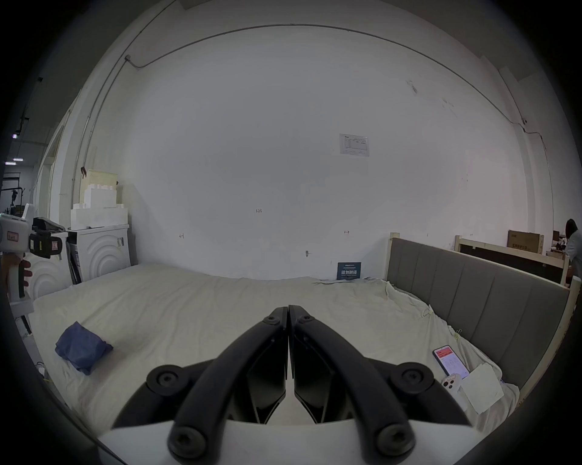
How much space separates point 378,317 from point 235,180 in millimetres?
1173

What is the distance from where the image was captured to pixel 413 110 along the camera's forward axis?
1024 mm

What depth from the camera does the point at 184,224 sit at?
1.180 meters

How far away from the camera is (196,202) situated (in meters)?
1.162

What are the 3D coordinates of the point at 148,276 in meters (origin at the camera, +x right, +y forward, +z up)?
(-0.968, 0.886, -0.298)

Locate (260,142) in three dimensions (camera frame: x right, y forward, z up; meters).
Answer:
(-0.220, 1.107, 0.648)

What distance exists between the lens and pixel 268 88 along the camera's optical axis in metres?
1.055

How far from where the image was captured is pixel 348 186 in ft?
3.676

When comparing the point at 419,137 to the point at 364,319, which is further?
the point at 419,137

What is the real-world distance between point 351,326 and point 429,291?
1.362 ft

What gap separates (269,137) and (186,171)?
2.294ft

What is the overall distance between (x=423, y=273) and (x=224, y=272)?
1.266 m

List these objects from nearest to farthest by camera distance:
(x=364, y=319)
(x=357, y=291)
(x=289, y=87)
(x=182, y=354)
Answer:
(x=182, y=354) → (x=364, y=319) → (x=357, y=291) → (x=289, y=87)

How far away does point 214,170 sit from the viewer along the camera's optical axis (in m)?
1.136

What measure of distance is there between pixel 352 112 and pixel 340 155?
40.3cm

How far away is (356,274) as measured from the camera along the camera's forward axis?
3.842 feet

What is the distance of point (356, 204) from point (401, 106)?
1052 millimetres

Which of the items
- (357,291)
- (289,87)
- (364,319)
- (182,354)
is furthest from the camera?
(289,87)

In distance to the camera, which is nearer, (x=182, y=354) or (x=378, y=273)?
(x=182, y=354)

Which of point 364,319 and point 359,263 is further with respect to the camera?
point 359,263

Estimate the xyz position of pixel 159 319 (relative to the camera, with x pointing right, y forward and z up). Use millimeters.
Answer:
(-536, 506, -351)

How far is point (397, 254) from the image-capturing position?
951mm

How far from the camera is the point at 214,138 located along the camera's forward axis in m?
1.110
